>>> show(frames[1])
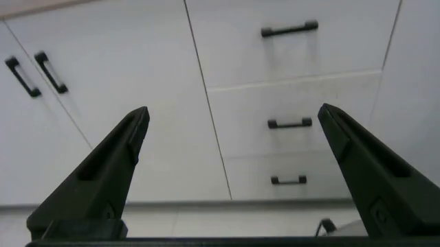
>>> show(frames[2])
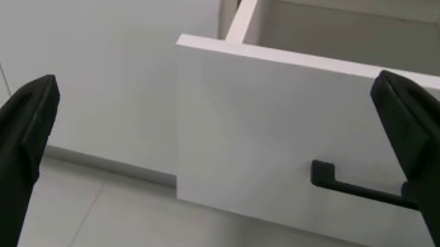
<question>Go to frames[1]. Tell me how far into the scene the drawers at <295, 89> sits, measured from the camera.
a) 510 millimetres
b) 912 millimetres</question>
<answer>a</answer>
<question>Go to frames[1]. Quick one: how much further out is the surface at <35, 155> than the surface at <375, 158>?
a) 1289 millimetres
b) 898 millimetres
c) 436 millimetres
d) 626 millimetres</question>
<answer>d</answer>
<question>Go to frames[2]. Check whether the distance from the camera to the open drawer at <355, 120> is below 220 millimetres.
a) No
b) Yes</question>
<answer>a</answer>
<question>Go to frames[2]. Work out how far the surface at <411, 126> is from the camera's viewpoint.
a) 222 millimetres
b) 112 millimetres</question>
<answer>b</answer>
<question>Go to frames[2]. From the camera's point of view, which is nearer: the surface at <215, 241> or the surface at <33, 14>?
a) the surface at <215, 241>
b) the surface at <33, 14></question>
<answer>b</answer>
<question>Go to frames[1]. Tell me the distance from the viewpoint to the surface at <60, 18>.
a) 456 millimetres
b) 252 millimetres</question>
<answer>a</answer>
